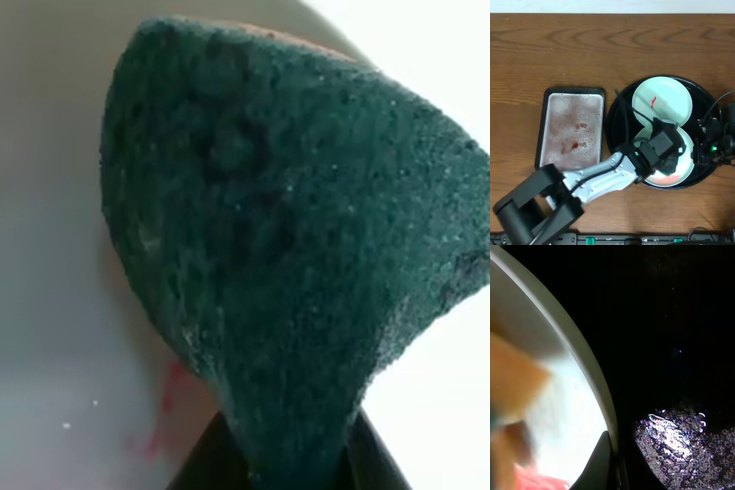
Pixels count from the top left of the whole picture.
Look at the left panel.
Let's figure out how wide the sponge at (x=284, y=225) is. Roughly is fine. Width-wise, the sponge at (x=284, y=225) comes in at 5 centimeters.
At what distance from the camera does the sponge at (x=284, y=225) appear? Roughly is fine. From where the picture was taken, the sponge at (x=284, y=225) is about 8 centimeters away.
